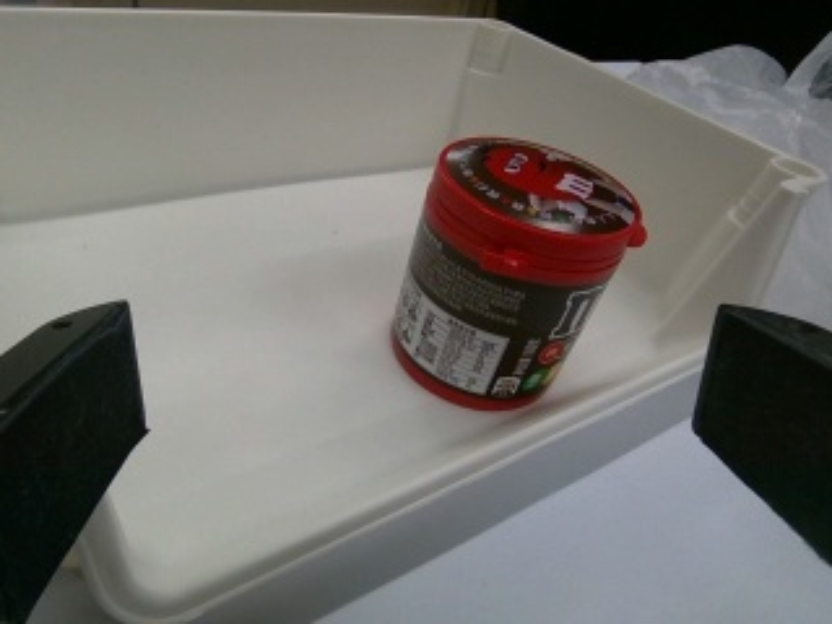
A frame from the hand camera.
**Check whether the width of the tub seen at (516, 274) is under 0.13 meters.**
Yes.

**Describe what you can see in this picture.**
A red and brown cylindrical candy container stands in a white plastic bin, with two black gripper fingers at the left and right edges of the view.

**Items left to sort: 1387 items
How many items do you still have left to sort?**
I have 1387 items left to sort.

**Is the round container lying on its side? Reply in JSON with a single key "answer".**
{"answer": "no"}

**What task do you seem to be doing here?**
Picking up or placing a container in a bin

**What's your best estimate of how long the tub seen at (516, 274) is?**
Approx. 0.090 meters.

